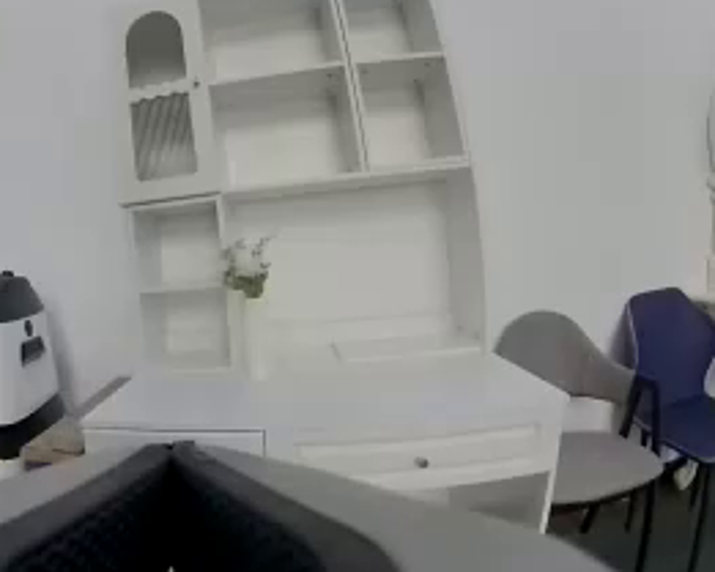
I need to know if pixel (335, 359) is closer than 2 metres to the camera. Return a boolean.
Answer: true
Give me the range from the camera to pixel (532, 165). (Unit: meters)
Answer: 1.50
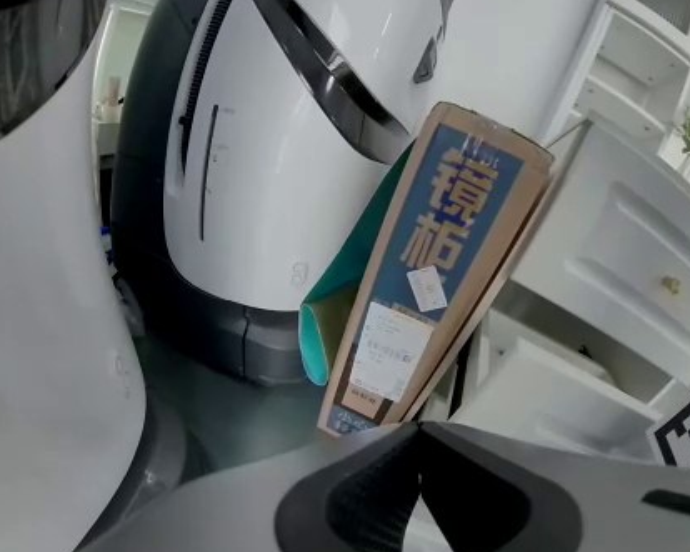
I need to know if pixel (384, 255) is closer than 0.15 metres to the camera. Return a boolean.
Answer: false
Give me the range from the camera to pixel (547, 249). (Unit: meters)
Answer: 0.23
